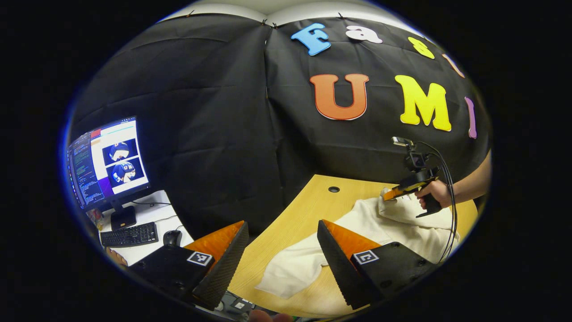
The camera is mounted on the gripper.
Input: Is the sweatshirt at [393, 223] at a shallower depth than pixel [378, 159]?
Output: Yep
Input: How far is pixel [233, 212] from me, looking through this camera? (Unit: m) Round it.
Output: 0.76
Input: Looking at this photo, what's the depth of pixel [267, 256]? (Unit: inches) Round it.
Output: 11
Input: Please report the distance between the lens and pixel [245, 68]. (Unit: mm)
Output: 600
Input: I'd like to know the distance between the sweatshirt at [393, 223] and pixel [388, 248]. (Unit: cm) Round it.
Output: 38
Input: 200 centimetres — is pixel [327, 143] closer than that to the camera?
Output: Yep
